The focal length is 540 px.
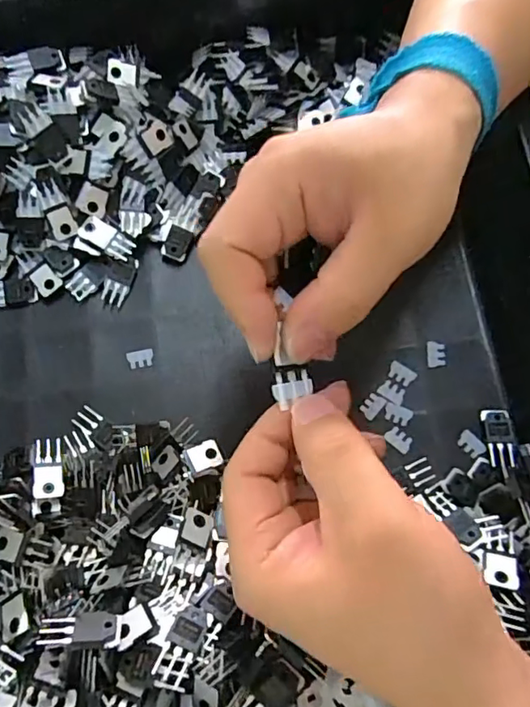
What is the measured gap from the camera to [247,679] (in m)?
0.222

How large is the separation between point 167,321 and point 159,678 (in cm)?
20.1

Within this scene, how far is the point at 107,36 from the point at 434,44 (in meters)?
0.232

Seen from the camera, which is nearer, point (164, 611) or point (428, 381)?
point (164, 611)

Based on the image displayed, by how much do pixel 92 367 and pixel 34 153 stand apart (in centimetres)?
13.2

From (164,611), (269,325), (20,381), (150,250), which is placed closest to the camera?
(269,325)

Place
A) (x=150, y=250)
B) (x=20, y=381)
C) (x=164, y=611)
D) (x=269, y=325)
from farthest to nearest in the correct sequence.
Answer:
1. (x=150, y=250)
2. (x=20, y=381)
3. (x=164, y=611)
4. (x=269, y=325)

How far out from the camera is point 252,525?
18.9 cm

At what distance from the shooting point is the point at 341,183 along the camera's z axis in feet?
0.642

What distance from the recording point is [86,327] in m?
0.334

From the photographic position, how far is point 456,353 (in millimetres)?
342

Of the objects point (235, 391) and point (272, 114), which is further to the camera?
point (272, 114)

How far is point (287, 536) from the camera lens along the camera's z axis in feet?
0.611

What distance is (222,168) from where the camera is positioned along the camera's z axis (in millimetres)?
357

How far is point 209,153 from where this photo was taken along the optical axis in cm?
36.3

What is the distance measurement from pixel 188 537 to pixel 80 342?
0.475ft

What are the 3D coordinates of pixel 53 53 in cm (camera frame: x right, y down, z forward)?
(-13.0, -18.1, 33.1)

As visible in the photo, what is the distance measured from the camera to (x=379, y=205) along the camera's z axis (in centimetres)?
20.1

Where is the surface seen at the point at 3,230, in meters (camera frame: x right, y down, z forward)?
(-0.166, -0.077, 0.335)

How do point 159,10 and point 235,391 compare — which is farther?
point 159,10

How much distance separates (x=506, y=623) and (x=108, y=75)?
1.257 ft

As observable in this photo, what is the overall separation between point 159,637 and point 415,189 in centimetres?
21.4

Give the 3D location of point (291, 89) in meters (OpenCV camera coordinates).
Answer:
(0.016, -0.170, 0.363)
